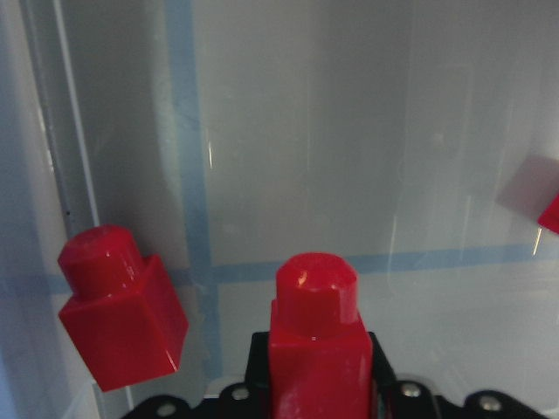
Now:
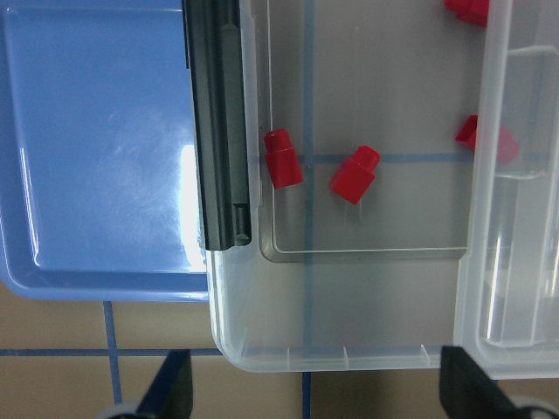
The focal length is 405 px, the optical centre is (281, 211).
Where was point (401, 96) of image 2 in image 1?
[418, 125]
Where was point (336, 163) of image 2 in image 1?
[270, 281]
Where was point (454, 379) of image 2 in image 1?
on the gripper
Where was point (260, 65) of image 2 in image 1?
[40, 51]
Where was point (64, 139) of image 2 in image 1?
out of view
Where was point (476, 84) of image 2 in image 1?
out of view
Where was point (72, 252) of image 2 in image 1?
out of view
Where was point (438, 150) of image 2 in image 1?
[492, 239]
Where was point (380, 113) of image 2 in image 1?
[368, 165]
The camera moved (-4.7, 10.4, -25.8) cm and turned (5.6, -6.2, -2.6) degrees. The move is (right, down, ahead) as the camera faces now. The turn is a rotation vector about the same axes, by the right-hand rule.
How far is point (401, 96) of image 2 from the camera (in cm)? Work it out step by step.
Same point in image 1: (418, 125)
Lens distortion: small
With the camera's turn undone = (418, 125) rotated by (-5.6, 6.2, 2.6) degrees = (469, 170)
Disparity in y = 170 - 96 = 74 px
Pixels from centre = 170 - 211 = -41 px
Depth = (focal length * move down - pixels from centre * move ahead) / disparity = (405 * 10.4 - (-41) * (-25.8)) / 74 = (4212 - 1057.8) / 74 = 3154.2 / 74 = 42.6 cm
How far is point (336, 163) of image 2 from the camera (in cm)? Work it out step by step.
Same point in image 1: (270, 281)
Lens distortion: small
With the camera's turn undone = (270, 281) rotated by (-5.6, 6.2, 2.6) degrees = (310, 323)
Disparity in y = 323 - 163 = 160 px
Pixels from centre = 323 - 211 = 112 px
Depth = (focal length * move down - pixels from centre * move ahead) / disparity = (405 * 10.4 - 112 * (-25.8)) / 160 = (4212 - (-2889.6)) / 160 = 7101.6 / 160 = 44.4 cm
